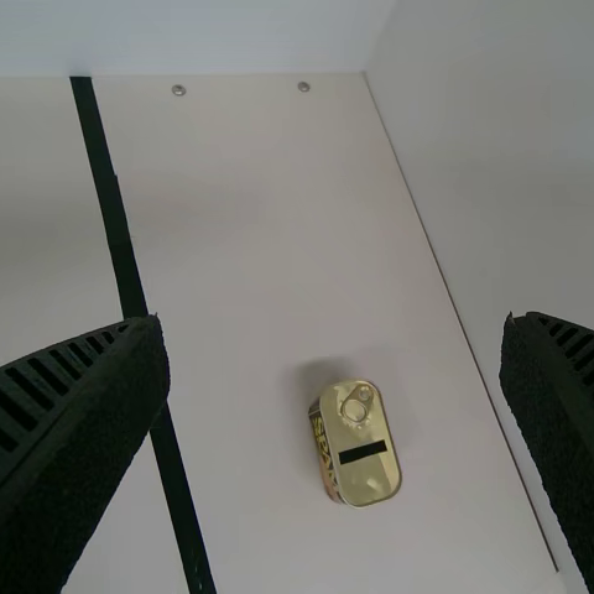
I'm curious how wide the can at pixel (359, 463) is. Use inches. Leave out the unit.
2.5
